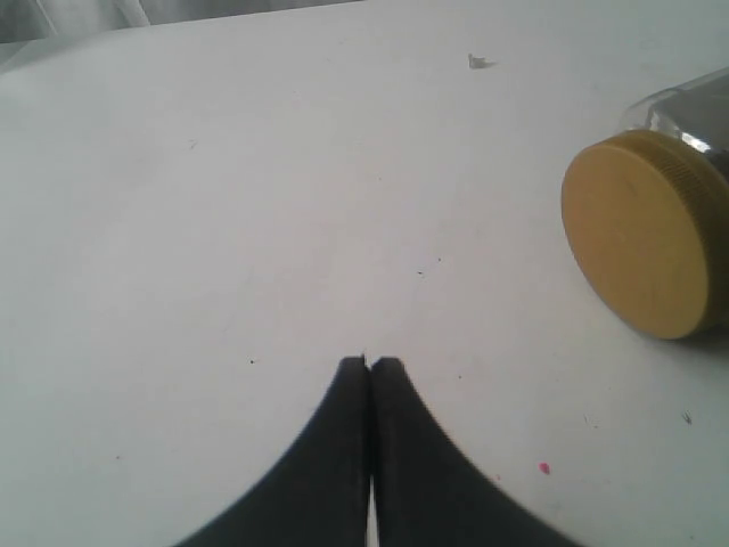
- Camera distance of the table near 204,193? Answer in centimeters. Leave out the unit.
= 41.4
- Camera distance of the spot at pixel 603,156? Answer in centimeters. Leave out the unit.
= 23.9
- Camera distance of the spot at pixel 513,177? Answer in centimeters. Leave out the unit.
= 37.3
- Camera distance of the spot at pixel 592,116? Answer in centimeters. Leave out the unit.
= 41.4
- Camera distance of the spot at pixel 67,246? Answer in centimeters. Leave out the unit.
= 38.8
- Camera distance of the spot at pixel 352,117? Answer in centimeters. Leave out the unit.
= 46.6
